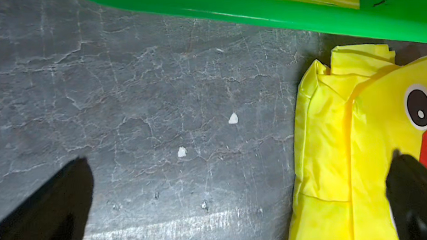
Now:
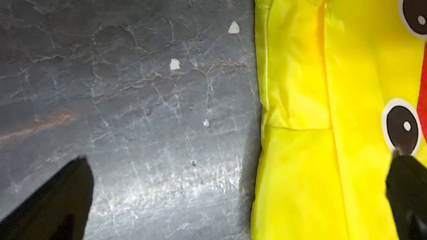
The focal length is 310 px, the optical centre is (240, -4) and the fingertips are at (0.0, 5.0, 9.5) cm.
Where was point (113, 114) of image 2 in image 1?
[127, 197]
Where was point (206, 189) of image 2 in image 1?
out of view
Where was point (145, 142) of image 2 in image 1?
[152, 222]
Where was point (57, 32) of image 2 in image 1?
[89, 125]
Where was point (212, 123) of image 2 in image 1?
[209, 205]
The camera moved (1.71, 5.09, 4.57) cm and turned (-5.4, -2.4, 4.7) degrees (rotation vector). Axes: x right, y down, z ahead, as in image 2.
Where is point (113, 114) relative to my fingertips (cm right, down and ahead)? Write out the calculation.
Same point in image 1: (127, 197)
Lens distortion: small
Without the rotation = (127, 197) rotated by (5.4, 2.4, -4.7) degrees = (162, 163)
Parallax in x = 162 - 113 = 49 px
Pixels from centre = 162 - 240 = -78 px
Depth = (focal length * move right - pixels from centre * move ahead) / parallax = (310 * 1.71 - (-78) * 4.57) / 49 = (530.1 - (-356.46)) / 49 = 886.56 / 49 = 18.1 cm
Right of the camera ~ -7.4 cm
Down from the camera ~ 6.5 cm
From the fingertips = (right, down, depth) - fingertips = (-7.4, 6.5, 18.1) - (0.0, 5.0, 9.5) = (-7.4, 1.5, 8.6) cm
Would closing now pinch that exact spot? no
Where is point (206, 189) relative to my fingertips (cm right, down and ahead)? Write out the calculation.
Same point in image 1: out of view, so can't triangulate
Depth by eye ~ 20.9 cm
Right of the camera ~ -2.3 cm
Down from the camera ~ 12.2 cm
From the fingertips = (right, down, depth) - fingertips = (-2.3, 12.2, 20.9) - (0.0, 5.0, 9.5) = (-2.3, 7.2, 11.4) cm
Would closing now pinch that exact spot? no
